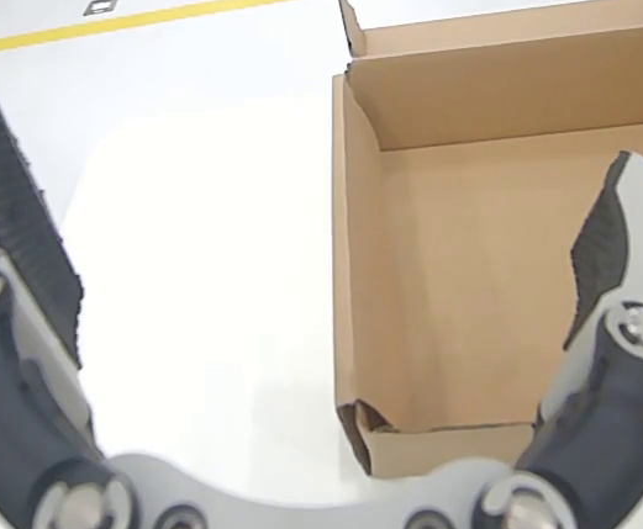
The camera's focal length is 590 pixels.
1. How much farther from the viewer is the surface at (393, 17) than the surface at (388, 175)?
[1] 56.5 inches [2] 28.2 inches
1
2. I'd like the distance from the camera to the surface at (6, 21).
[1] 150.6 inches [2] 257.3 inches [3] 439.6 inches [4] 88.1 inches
4
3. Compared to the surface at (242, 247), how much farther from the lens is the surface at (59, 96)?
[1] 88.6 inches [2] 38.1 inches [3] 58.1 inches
3
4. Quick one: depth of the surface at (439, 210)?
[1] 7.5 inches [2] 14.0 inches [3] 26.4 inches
2
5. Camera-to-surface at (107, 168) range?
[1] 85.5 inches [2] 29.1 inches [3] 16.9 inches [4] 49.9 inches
3
